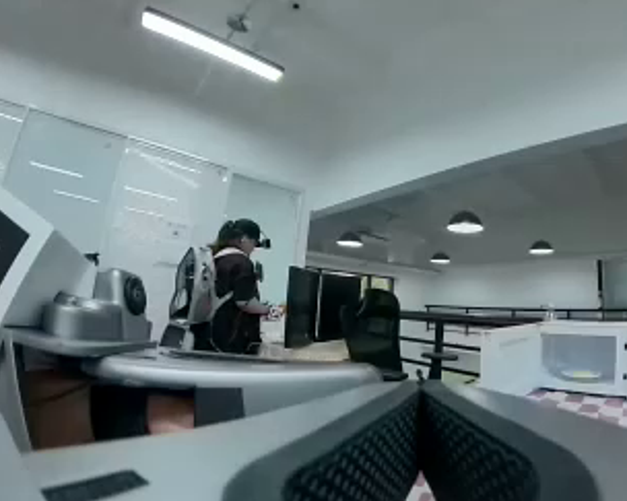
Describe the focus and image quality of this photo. Slightly blurry, low resolution
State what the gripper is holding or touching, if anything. Nothing that can be seen
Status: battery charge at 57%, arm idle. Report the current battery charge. The battery charge is 57%.
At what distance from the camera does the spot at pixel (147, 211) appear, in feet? approx. 10.7 ft
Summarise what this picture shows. A person wearing a dark cap and a backpack-like device stands near monitors and an office chair in a bright room with glass panels and hanging lamps, seen past grey machine parts in the foreground.
